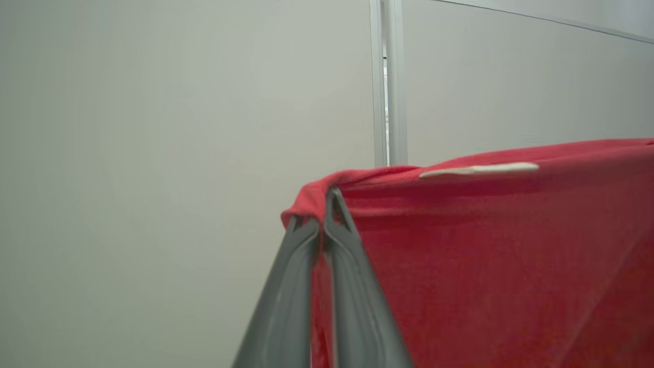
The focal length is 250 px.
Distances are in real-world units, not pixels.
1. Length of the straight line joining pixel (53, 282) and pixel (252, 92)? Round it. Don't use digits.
forty-eight centimetres
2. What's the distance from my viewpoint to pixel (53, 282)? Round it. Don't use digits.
forty centimetres
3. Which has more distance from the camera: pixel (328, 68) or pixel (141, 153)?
pixel (328, 68)
